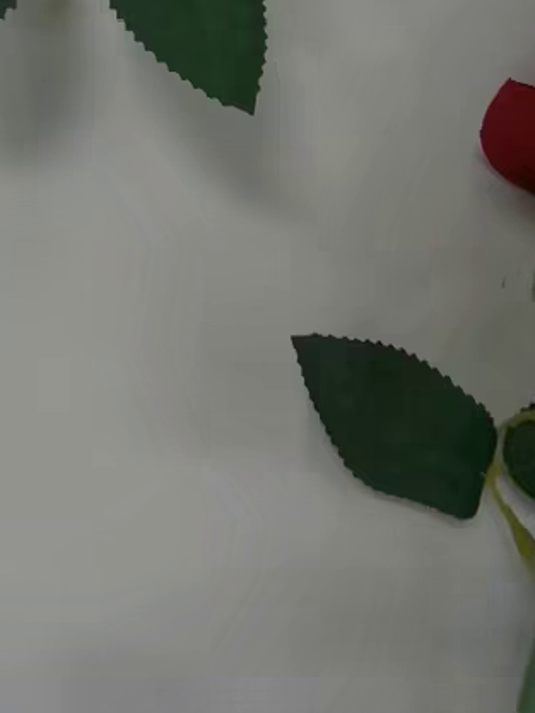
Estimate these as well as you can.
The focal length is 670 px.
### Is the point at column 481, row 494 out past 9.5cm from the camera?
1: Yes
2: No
1

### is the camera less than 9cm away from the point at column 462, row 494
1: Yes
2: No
2

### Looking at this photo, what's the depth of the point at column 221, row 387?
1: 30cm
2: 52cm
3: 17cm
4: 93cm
3

